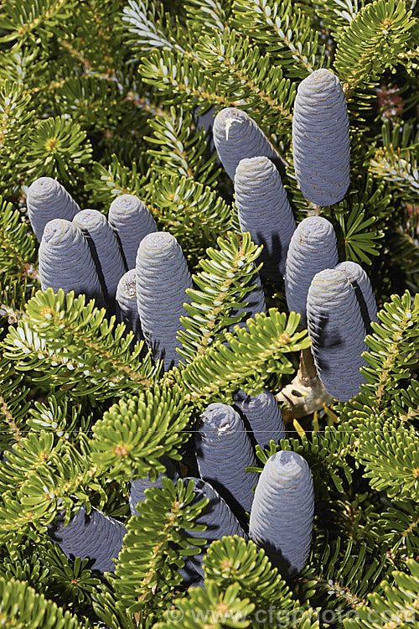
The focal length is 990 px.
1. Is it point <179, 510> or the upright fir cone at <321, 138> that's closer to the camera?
point <179, 510>
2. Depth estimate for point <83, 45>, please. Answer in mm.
~617mm
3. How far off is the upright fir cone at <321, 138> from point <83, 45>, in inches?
~8.4in
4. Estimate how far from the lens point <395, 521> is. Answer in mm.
~469mm
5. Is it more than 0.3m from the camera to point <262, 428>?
yep
